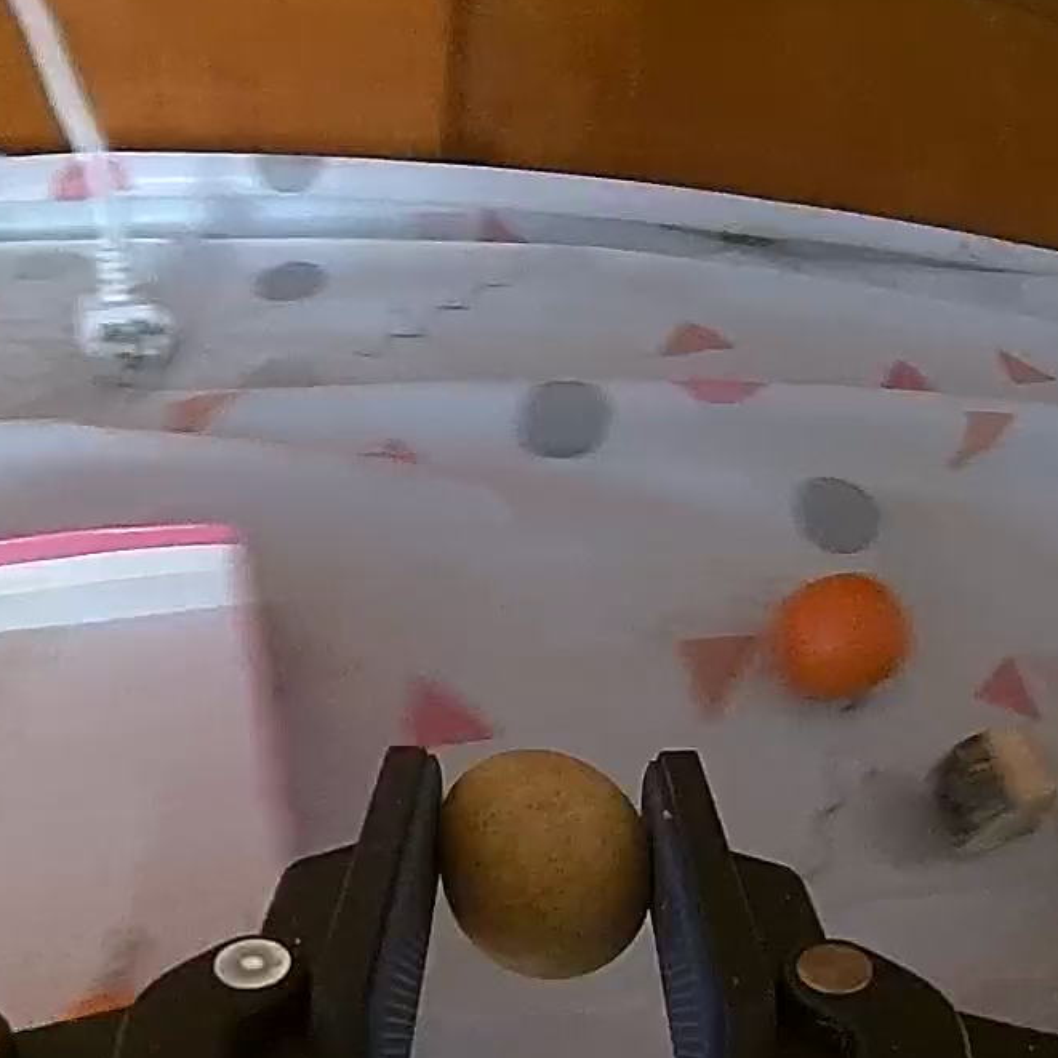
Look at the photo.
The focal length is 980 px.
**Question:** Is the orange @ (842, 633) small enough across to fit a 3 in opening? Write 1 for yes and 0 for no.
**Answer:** 1

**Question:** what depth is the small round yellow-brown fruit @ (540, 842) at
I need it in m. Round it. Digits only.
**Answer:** 0.10

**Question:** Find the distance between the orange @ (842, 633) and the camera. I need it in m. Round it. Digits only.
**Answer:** 0.26

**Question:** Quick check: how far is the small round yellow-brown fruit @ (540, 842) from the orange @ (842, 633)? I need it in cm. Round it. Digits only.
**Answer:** 18

